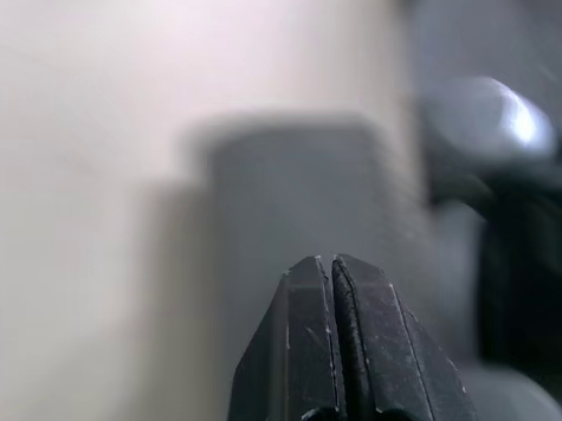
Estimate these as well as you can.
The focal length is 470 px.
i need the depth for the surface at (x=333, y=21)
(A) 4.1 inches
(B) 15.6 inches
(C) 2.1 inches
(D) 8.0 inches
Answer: (D) 8.0 inches
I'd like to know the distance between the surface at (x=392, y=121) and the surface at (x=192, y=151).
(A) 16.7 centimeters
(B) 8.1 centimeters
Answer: (B) 8.1 centimeters
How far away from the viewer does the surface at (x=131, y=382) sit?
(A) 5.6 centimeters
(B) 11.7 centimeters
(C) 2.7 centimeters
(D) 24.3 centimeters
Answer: (B) 11.7 centimeters
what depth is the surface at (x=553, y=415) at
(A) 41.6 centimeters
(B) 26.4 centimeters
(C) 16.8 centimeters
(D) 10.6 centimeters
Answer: (B) 26.4 centimeters
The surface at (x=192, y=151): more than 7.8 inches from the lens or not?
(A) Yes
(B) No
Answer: (B) No
